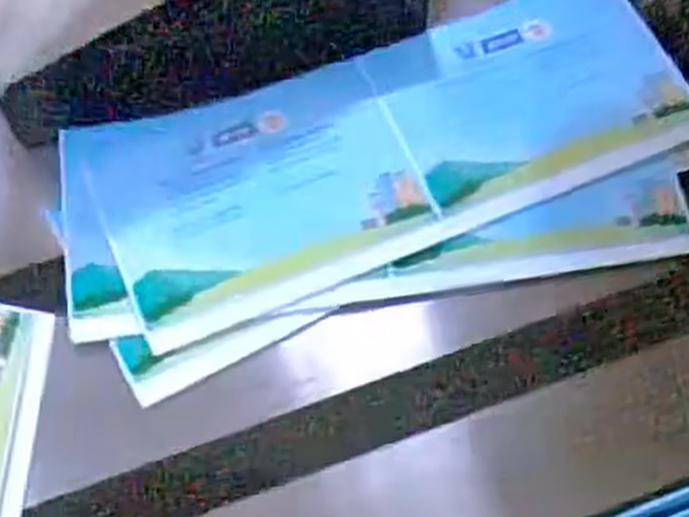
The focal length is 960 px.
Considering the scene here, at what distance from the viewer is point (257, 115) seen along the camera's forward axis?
1.638 ft

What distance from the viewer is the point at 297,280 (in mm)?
469

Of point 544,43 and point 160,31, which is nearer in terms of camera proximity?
point 160,31

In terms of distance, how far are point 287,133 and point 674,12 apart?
0.221 m

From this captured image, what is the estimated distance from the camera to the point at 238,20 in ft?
1.600

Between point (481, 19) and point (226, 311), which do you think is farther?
point (481, 19)

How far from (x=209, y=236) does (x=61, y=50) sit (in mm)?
110

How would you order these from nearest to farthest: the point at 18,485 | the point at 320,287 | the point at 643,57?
1. the point at 18,485
2. the point at 320,287
3. the point at 643,57

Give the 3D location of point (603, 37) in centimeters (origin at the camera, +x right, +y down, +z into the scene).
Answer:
(14.1, -12.1, 52.5)

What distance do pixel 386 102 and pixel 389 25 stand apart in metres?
0.045

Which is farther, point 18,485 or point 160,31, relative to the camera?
point 160,31

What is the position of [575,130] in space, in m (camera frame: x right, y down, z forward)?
(0.120, -0.066, 0.497)

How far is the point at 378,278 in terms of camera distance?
1.541ft

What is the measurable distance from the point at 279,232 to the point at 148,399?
0.104 m

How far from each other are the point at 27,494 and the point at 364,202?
208 mm

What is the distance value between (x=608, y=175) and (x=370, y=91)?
0.130 m

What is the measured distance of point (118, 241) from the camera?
0.470 metres

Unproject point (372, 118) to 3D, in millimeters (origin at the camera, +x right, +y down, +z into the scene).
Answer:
(15, -72, 497)

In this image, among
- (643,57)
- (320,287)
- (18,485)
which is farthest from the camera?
(643,57)

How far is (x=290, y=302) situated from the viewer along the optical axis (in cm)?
46.6

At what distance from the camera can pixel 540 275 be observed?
0.469 meters

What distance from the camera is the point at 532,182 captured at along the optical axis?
486 millimetres

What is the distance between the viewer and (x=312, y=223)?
0.478m
